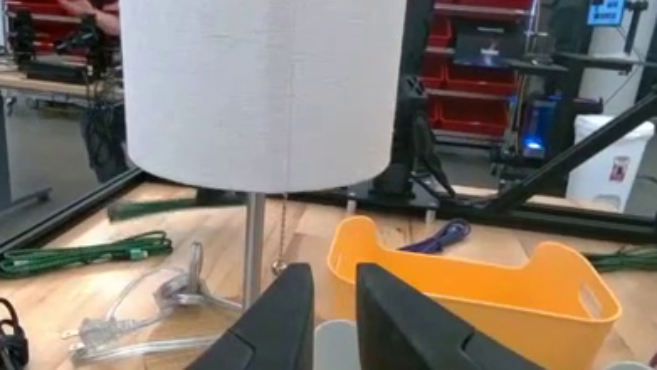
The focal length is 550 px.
Query: which one closer to camera, the surface at <294, 32> or the surface at <143, 259>?
Result: The surface at <294, 32>
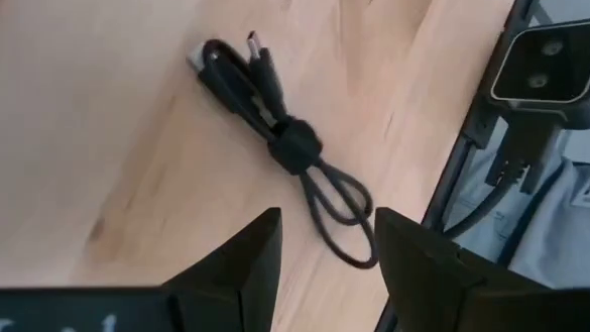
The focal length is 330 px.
Query: which one closer to camera, the surface at <409, 226> or the surface at <299, 264>?
Result: The surface at <409, 226>
